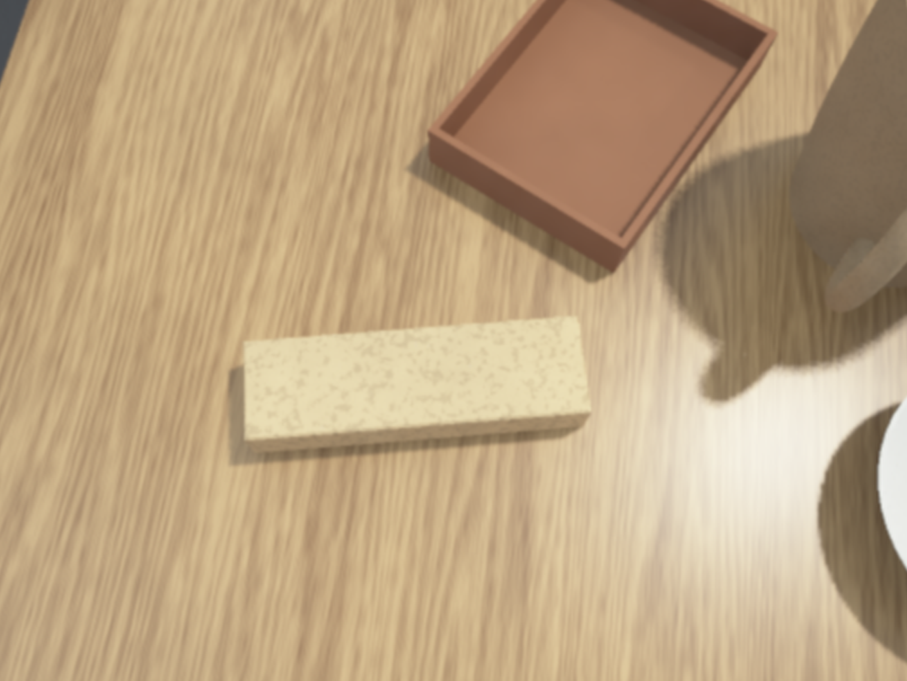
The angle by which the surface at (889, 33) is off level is 89 degrees.
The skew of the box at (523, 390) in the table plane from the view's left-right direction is 5 degrees.
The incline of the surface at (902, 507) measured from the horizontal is 43 degrees.
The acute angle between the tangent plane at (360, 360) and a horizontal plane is 0 degrees.
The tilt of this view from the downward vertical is 22 degrees.
